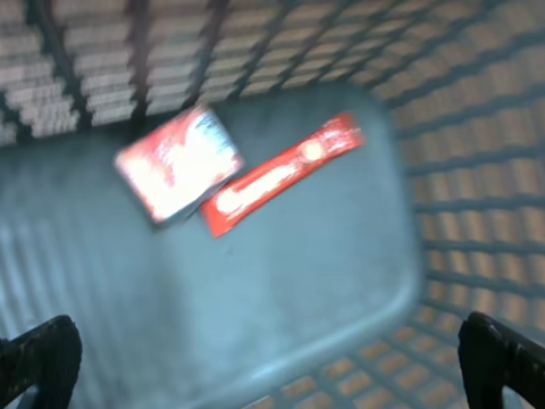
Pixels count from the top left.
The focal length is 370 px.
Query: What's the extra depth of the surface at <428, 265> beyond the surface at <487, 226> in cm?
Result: 5.9 centimeters
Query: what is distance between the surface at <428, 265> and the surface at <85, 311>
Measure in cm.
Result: 28.7 centimeters
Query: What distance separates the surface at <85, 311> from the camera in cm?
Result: 25.5 centimeters
